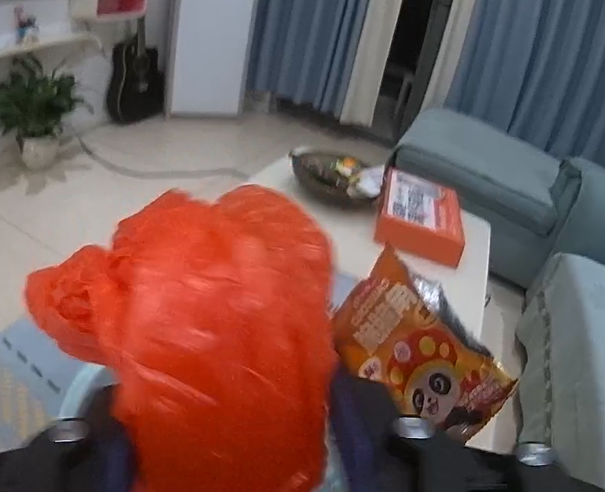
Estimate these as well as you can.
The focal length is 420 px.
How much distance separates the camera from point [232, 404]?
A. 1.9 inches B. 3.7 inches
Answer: B. 3.7 inches
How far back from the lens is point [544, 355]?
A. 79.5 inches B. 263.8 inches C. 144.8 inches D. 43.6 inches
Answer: D. 43.6 inches
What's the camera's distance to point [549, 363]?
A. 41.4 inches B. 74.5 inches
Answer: A. 41.4 inches
